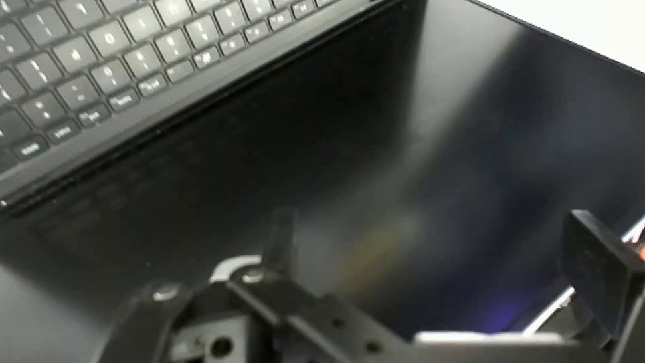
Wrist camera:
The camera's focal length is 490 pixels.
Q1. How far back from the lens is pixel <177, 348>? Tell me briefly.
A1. Maybe 101 mm.

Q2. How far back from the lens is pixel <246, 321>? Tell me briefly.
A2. Maybe 112 mm.

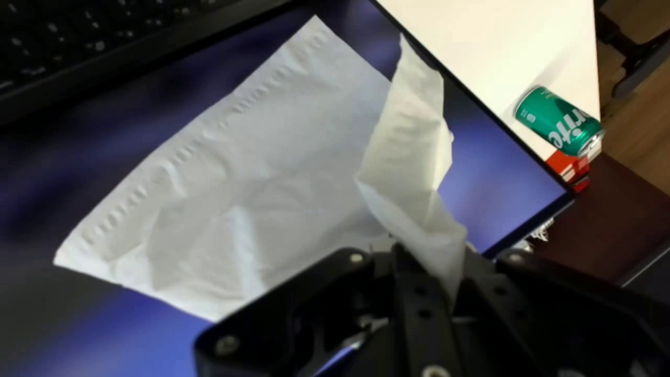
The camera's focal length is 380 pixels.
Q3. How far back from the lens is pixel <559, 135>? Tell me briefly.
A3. Maybe 595 mm.

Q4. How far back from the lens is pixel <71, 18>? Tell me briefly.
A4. Maybe 209 mm.

